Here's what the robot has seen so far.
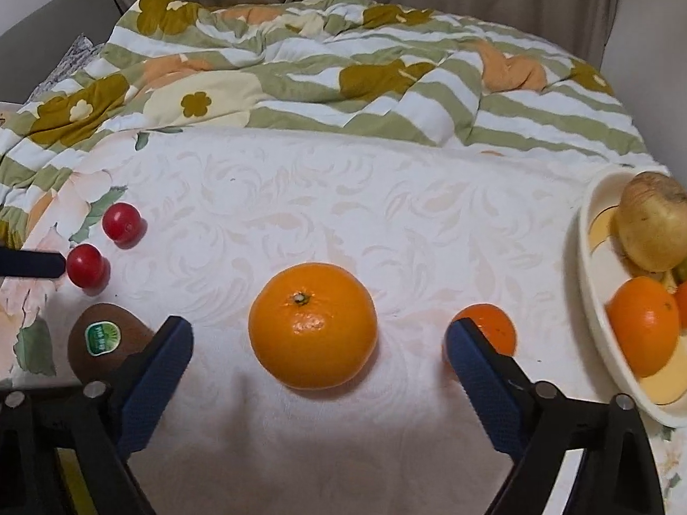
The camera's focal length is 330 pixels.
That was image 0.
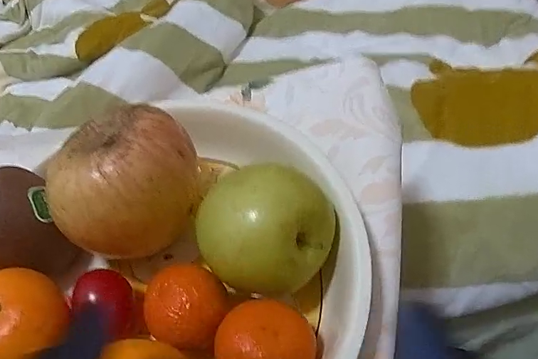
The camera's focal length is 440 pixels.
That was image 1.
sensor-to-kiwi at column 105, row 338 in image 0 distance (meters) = 0.133
